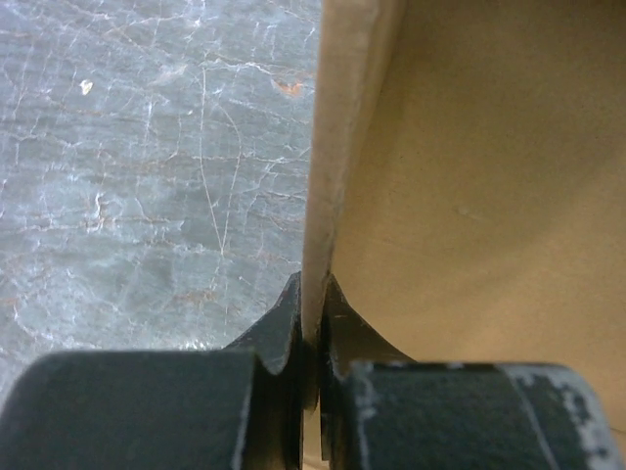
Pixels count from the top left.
Between the surface at (597,429) and the surface at (82,39), how far is it?
31.1 cm or so.
If I'm looking through this camera, how far away is the surface at (297,229)?
Estimated at 22.3 cm.
For the surface at (162,412) and the surface at (82,39), which is farther from the camera?
the surface at (82,39)
What's the distance between the surface at (171,156) and the surface at (162,412)?
Around 21.9 cm, point to point.
